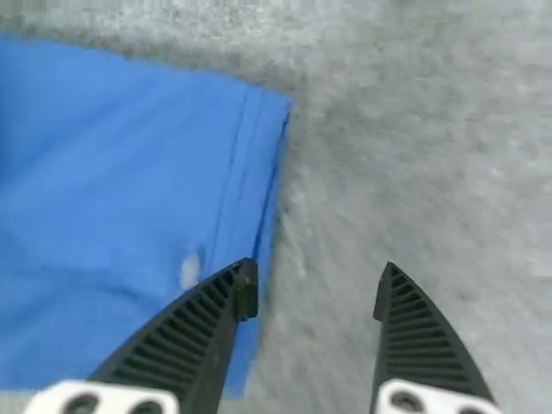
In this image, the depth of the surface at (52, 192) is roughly 7.2 inches.
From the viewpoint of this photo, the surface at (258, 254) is 7.7 inches away.
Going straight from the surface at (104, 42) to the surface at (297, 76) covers 3.7 inches.
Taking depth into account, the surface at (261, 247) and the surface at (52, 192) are 4.0 inches apart.
